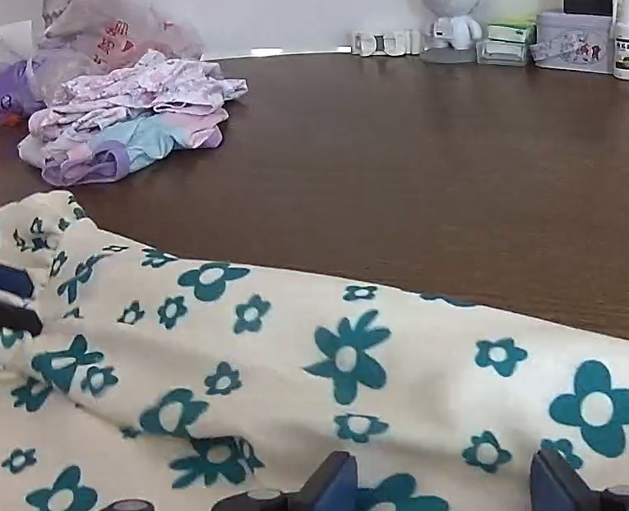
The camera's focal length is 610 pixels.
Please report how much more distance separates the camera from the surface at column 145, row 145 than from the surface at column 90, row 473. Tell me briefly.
12 inches more distance.

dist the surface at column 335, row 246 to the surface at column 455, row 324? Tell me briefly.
Estimated: 5 inches.

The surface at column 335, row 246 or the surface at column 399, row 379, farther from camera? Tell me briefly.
Looks like the surface at column 335, row 246.

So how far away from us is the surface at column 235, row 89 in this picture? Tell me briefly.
I'd estimate 24 inches.

